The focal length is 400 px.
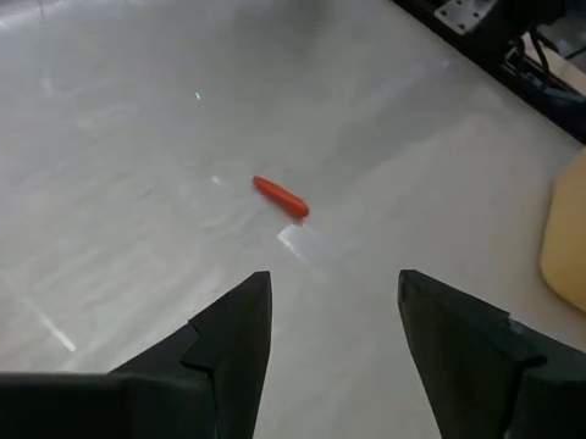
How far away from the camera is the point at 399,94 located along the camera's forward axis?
45.8 cm

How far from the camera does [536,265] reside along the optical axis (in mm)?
383

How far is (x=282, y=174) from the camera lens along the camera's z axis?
353 millimetres

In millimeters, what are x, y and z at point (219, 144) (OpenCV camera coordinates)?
(-65, -66, 350)

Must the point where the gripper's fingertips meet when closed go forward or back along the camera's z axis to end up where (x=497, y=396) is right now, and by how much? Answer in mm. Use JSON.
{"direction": "back", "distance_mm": 49}

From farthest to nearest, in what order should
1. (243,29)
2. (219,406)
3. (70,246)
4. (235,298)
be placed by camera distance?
(243,29)
(70,246)
(235,298)
(219,406)

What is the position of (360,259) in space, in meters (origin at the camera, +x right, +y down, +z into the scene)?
(0.057, 0.033, 0.332)

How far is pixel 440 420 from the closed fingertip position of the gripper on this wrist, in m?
0.041

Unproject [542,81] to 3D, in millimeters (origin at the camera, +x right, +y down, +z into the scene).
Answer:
(341, -189, 534)

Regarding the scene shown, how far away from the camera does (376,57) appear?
0.480m

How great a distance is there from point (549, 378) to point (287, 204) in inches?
11.24

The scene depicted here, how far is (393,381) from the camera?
0.288m

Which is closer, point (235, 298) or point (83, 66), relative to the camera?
point (235, 298)

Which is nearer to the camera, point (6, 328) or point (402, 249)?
point (6, 328)

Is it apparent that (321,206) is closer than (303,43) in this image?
Yes

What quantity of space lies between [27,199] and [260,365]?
0.879 ft

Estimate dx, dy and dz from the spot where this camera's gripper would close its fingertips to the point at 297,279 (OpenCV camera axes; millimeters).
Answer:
(-8, 27, 198)

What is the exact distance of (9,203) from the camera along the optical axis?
27.6 centimetres

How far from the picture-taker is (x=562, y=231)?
1.196 feet

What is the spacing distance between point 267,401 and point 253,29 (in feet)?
1.248

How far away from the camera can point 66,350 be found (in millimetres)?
242

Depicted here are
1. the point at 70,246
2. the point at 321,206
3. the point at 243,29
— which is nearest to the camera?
the point at 70,246

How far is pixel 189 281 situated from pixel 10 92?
8.51 inches

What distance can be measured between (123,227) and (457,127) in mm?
373

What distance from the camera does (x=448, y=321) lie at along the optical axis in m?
0.075

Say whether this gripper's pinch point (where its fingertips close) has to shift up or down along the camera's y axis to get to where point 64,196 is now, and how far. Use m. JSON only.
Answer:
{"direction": "up", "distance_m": 0.037}

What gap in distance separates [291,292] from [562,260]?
24.7cm
